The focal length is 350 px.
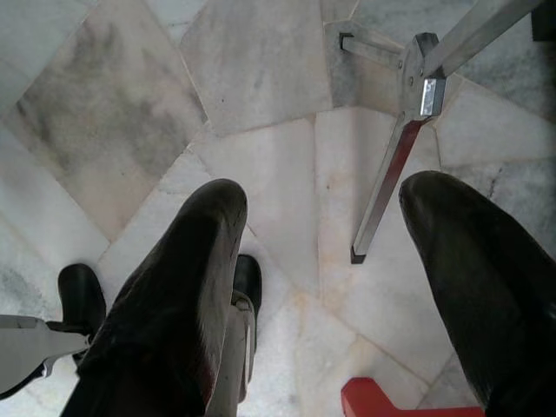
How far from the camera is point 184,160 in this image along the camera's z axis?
0.649 m

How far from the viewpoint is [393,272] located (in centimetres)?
64.9

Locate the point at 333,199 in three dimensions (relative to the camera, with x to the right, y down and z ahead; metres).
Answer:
(0.099, -0.006, 0.651)

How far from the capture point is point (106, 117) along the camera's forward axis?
0.650 metres

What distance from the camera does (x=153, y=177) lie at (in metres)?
0.648

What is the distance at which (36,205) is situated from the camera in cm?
64.2

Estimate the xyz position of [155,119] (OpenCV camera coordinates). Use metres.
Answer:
(-0.234, -0.155, 0.651)

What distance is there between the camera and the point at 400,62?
389mm

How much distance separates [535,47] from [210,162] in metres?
0.659

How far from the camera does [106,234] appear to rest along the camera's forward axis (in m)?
0.642

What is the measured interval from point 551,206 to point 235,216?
77.8 cm

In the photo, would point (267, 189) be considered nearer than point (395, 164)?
No

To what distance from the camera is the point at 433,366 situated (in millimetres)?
644

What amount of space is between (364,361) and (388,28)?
2.053 feet

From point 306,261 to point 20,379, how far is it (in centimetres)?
44.8

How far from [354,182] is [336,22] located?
0.994 feet

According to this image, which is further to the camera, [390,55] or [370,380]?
[370,380]

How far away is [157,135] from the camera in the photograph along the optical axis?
65.0 cm

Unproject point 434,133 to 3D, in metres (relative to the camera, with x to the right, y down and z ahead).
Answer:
(0.292, -0.130, 0.660)

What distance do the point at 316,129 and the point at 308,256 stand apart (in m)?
0.236

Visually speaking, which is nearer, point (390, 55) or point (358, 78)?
point (390, 55)
